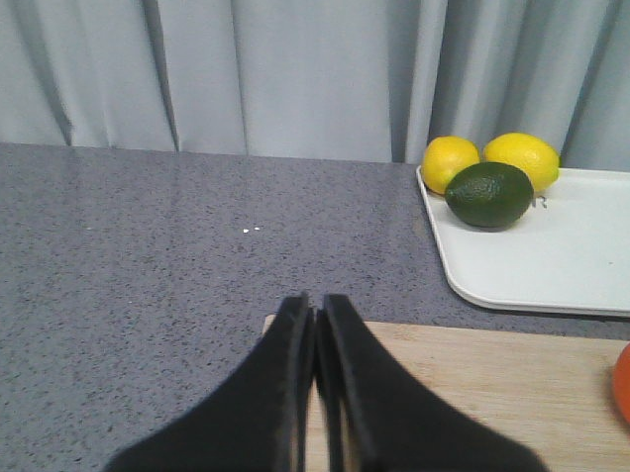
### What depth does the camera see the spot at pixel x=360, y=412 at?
In camera coordinates, the spot at pixel x=360, y=412 has a depth of 70 millimetres.

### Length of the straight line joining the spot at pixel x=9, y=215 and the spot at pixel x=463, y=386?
The vector from the spot at pixel x=9, y=215 to the spot at pixel x=463, y=386 has a length of 451 millimetres.

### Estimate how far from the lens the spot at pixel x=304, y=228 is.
The camera depth at the spot at pixel x=304, y=228 is 490 millimetres.

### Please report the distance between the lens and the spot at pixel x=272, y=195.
The spot at pixel x=272, y=195 is at a depth of 547 millimetres.

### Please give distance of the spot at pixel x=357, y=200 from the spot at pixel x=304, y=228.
Straight-line distance, the spot at pixel x=357, y=200 to the spot at pixel x=304, y=228: 85 millimetres.

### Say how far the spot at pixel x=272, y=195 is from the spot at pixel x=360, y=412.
A straight line from the spot at pixel x=272, y=195 to the spot at pixel x=360, y=412 would be 485 millimetres long.

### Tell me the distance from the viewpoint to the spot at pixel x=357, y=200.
The spot at pixel x=357, y=200 lies at roughly 543 millimetres from the camera.

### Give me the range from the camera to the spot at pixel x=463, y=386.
The camera depth at the spot at pixel x=463, y=386 is 312 millimetres.

